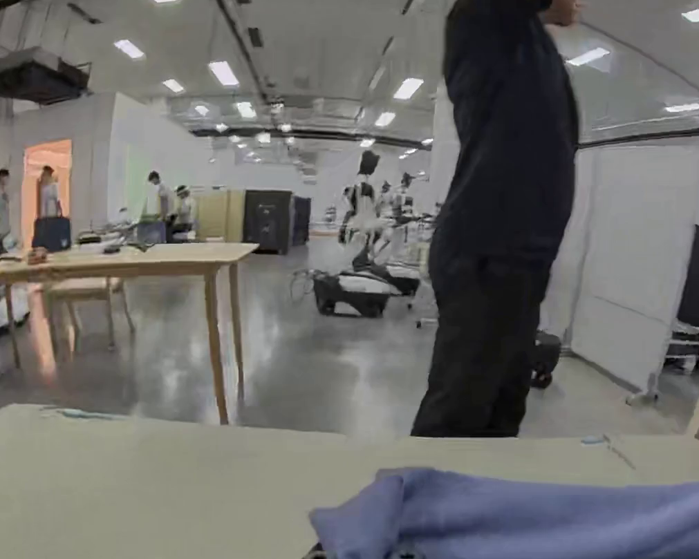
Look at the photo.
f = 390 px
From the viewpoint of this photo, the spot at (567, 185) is 0.8 m away.
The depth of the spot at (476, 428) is 0.9 m.
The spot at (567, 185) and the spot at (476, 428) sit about 0.6 m from each other.
